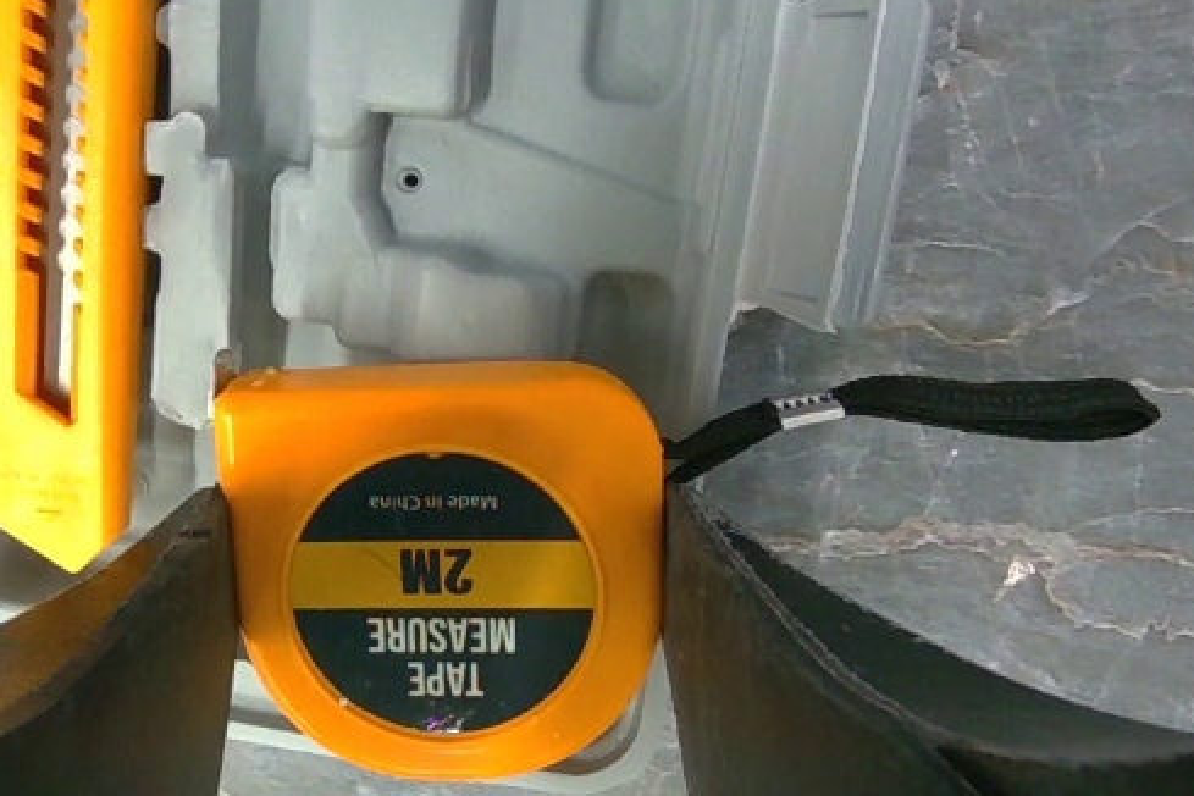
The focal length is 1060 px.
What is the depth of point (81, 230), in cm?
15.7
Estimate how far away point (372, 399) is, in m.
0.135
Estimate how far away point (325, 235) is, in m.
0.159
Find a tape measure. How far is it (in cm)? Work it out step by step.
Position in the image: (443, 489)
Edges: (439, 367), (439, 777)
Size in the image = 777 - 367 = 410 px
Real size ~ 5.4 cm
Depth = focal length * real size / size in the image = 1060 * 5.4 / 410 = 14.0 cm
